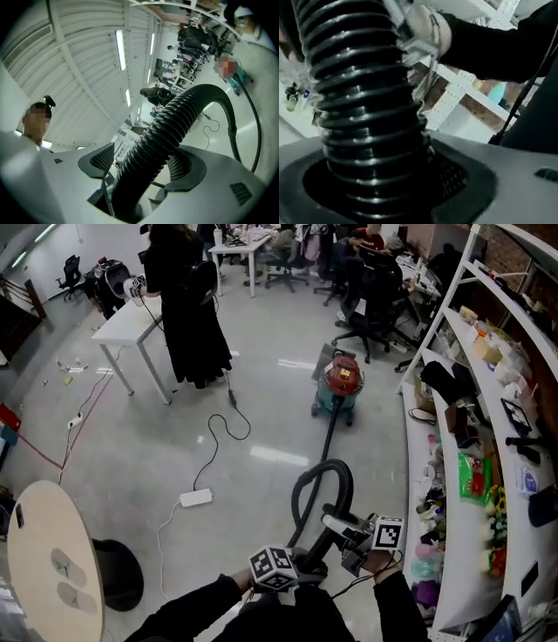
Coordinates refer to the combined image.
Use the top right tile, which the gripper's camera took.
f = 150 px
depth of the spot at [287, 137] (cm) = 94
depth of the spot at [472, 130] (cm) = 105
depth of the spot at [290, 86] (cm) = 91
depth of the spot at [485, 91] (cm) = 97
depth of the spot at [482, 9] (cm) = 71
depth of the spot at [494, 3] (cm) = 121
